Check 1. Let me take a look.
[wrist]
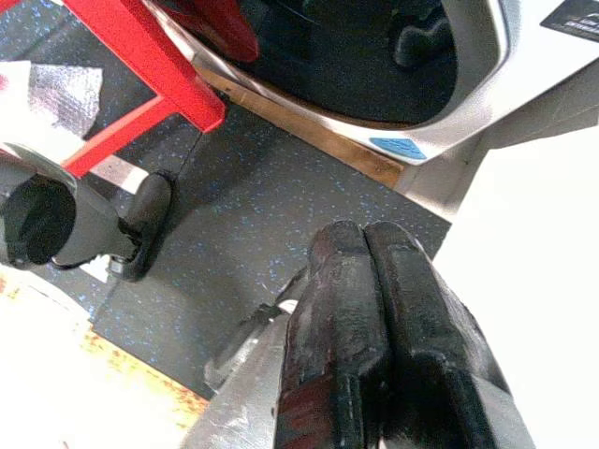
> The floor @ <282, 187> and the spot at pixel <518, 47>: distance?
approx 436 mm
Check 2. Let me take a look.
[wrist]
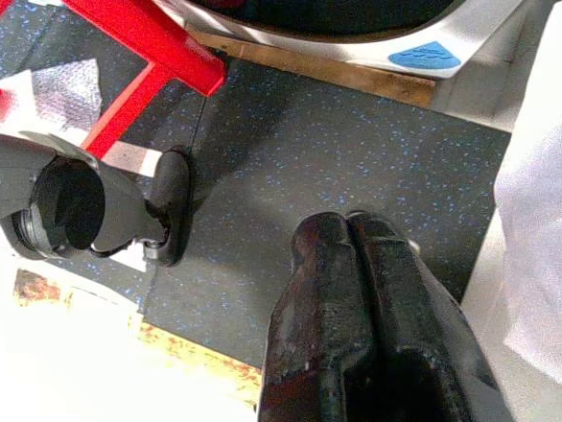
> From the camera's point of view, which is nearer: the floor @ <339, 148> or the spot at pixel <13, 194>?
I'd say the spot at pixel <13, 194>.
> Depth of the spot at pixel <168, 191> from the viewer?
Around 632 mm.
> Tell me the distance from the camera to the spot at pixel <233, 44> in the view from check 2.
About 690 mm.
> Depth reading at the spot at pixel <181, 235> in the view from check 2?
About 656 mm.
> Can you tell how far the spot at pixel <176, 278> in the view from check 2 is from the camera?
Close to 664 mm.
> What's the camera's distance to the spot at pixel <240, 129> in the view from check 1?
It's 677 mm away.
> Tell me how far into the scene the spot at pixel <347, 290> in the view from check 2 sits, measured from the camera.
Close to 63 mm.
